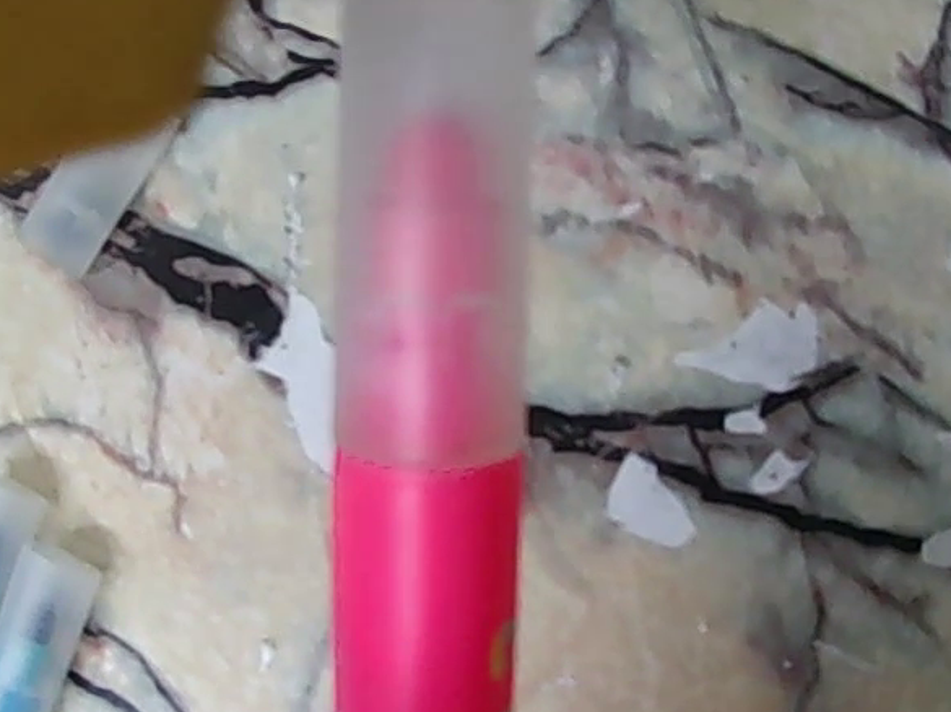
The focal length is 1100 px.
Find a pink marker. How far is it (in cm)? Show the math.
Position in the image: (438, 65)
Endpoints: (333, 539), (516, 542)
Span in pixels = sqrt((516 - 333)**2 + (542 - 539)**2) = 183 px
Actual span ~ 1.4 cm
Depth = focal length * actual span / span in pixels = 1100 * 1.4 / 183 = 8.4 cm
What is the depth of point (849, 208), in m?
0.166
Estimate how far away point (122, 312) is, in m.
0.196
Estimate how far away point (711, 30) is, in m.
0.180
